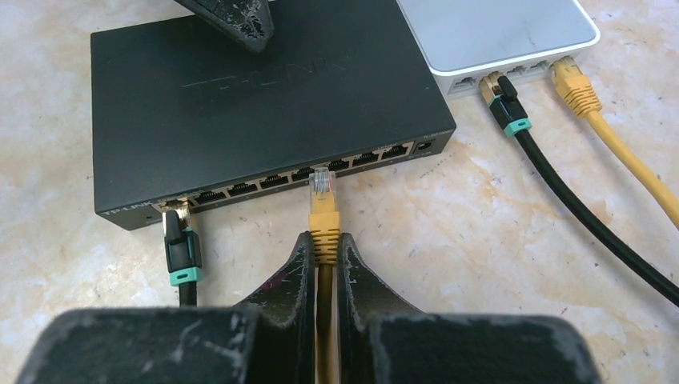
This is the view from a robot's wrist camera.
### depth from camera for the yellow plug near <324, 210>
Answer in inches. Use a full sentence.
Seen from the camera, the yellow plug near <324, 210> lies at a depth of 6 inches.

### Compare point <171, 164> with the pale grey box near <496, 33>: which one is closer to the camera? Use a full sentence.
When point <171, 164> and the pale grey box near <496, 33> are compared by distance to the camera, the closer is point <171, 164>.

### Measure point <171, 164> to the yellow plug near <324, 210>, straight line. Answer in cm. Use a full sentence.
The direct distance between point <171, 164> and the yellow plug near <324, 210> works out to 7 centimeters.

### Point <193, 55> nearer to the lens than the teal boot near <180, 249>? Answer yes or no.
no

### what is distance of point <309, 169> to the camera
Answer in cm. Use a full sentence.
Point <309, 169> appears at a camera distance of 16 centimeters.

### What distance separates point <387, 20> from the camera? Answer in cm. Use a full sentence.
Measured from the camera, point <387, 20> is 18 centimeters away.

